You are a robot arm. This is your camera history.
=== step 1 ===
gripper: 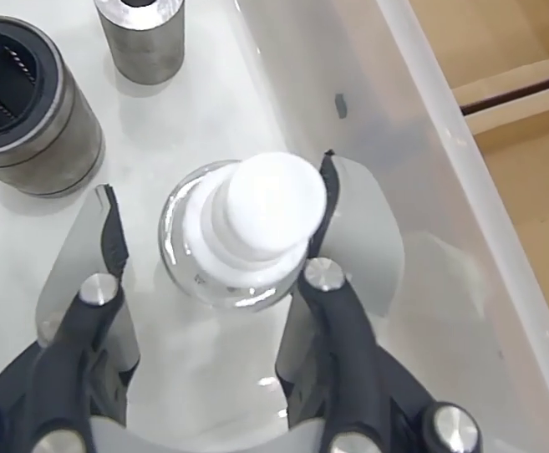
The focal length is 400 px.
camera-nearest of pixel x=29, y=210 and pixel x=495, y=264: pixel x=495, y=264
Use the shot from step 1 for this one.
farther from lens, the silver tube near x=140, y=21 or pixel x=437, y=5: pixel x=437, y=5
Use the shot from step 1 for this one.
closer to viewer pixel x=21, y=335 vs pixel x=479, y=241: pixel x=479, y=241
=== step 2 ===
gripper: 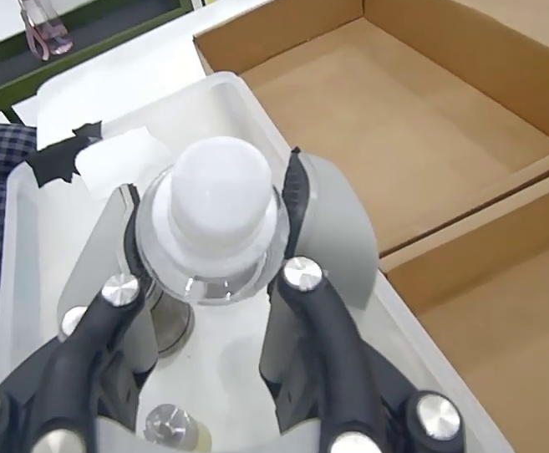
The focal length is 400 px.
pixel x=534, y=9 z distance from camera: 0.345 meters
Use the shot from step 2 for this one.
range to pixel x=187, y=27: 0.561 meters
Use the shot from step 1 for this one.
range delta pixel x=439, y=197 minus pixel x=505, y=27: -0.116 meters
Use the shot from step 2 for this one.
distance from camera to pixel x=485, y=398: 0.234 meters
